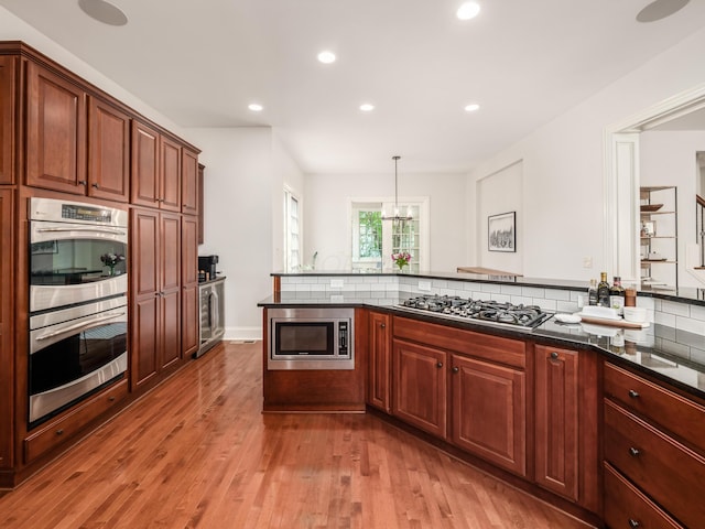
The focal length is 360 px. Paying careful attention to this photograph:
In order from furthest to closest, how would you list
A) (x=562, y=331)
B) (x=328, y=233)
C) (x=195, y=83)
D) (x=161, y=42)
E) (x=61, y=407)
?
(x=328, y=233) > (x=195, y=83) > (x=161, y=42) > (x=61, y=407) > (x=562, y=331)

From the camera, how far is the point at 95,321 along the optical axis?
2.32 metres

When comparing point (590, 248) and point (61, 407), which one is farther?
point (590, 248)

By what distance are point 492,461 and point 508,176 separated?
5069 millimetres

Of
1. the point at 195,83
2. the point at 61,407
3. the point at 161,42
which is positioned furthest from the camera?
the point at 195,83

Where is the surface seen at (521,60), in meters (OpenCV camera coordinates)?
(1.39, -1.68, 2.94)

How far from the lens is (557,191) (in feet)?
13.9

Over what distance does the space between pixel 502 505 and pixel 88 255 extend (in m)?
2.75

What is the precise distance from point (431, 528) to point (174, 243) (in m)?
3.13

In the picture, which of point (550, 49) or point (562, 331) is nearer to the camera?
point (562, 331)

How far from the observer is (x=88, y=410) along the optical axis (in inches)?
90.9

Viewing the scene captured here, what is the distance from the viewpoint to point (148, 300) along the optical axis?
9.80ft

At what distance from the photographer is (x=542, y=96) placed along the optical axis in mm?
3666

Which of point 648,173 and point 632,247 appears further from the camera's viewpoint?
point 648,173

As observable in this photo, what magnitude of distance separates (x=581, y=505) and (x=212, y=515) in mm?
1672

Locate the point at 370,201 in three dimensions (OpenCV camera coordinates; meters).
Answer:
(0.38, -1.32, 7.46)

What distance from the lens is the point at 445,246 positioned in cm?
748

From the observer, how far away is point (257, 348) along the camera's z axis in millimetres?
4367

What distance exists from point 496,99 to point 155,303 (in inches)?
153

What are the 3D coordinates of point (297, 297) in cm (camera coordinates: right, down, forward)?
(-45, 27, 295)

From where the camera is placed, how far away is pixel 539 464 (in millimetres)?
1711

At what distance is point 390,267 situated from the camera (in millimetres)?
7617

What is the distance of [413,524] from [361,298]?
1.54m
